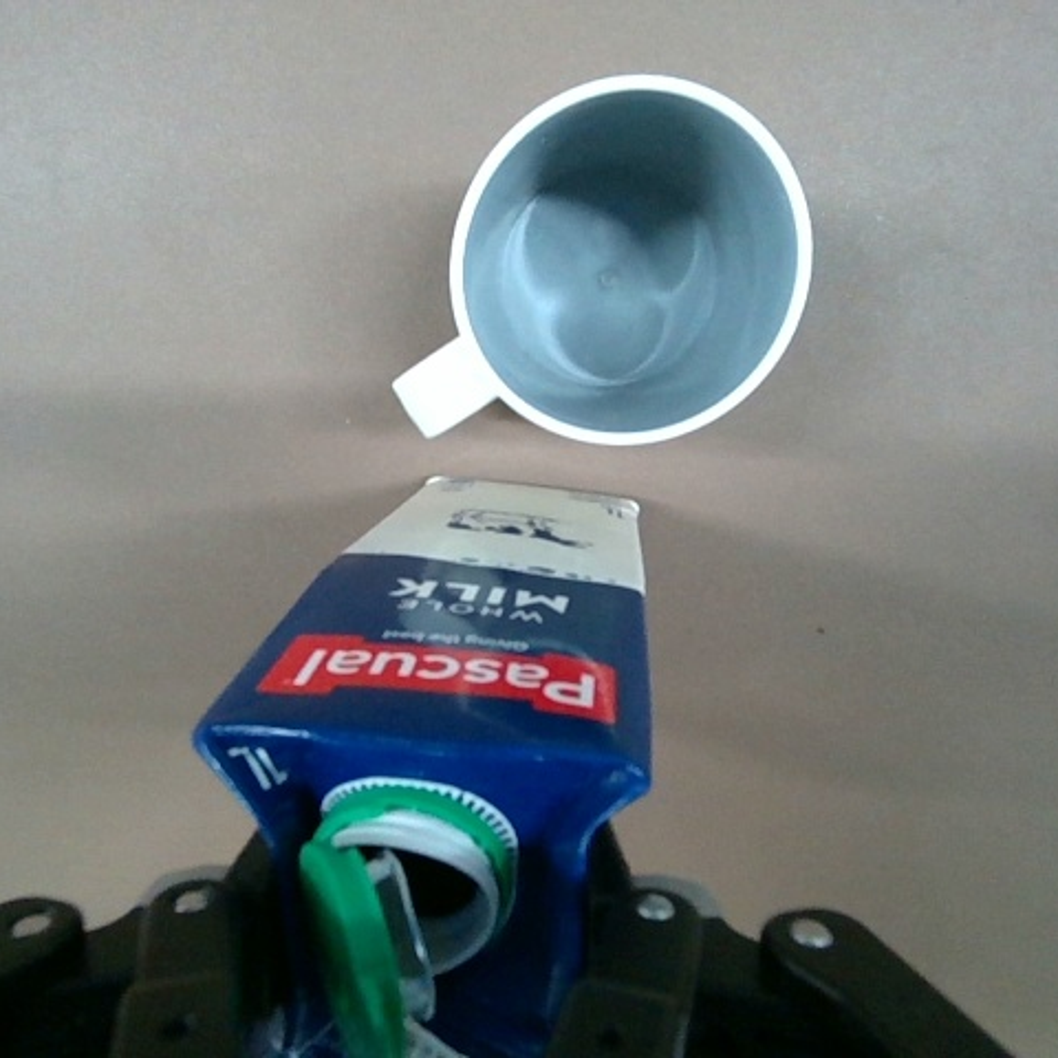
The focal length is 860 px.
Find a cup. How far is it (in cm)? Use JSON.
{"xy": [633, 241], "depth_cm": 27.9}
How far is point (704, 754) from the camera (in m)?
0.331
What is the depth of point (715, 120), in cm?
18.7
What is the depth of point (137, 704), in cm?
34.4
